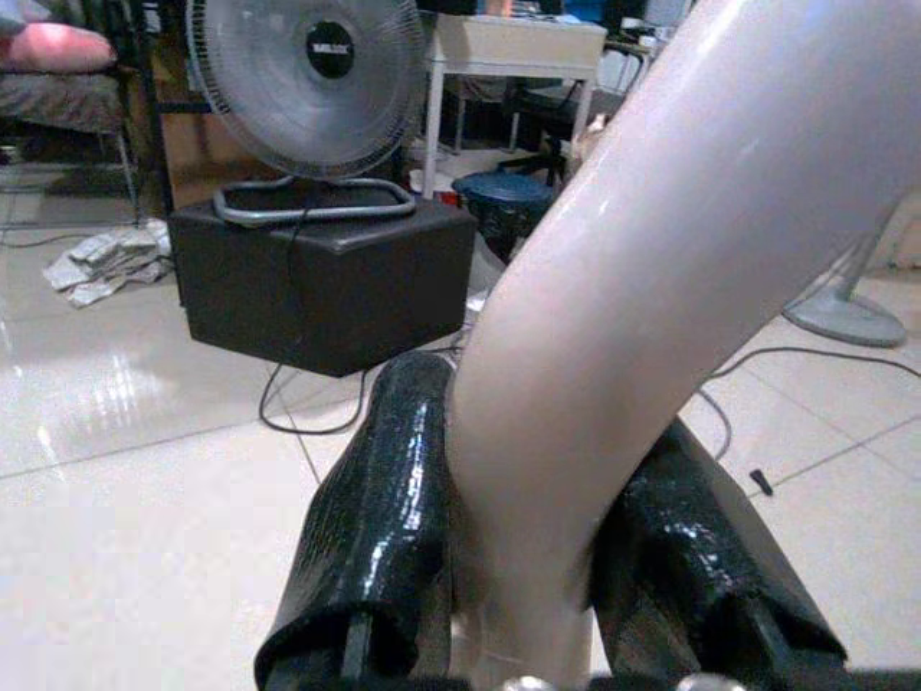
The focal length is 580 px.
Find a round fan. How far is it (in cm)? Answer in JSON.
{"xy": [311, 79], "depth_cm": 95.5}
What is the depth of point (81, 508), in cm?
82.8
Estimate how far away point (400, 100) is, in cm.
104.4
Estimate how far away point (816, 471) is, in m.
1.012
